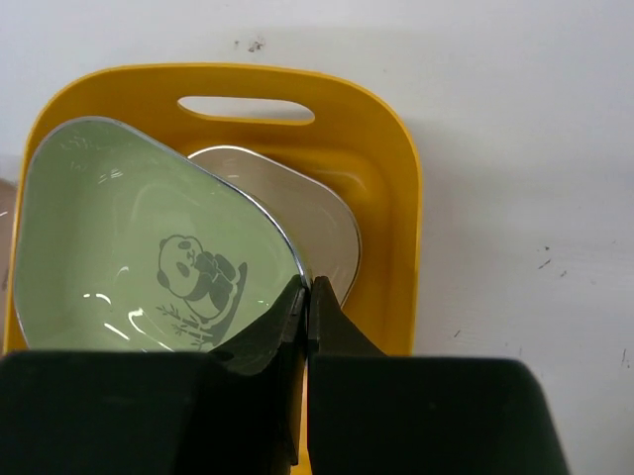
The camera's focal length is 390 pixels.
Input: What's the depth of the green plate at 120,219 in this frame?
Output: Approximately 185 millimetres.
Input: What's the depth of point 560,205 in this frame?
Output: Approximately 278 millimetres.
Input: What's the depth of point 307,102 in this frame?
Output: Approximately 207 millimetres.
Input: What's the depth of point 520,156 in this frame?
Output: Approximately 280 millimetres.
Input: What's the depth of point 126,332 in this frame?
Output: Approximately 191 millimetres.
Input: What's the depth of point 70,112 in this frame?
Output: Approximately 204 millimetres.
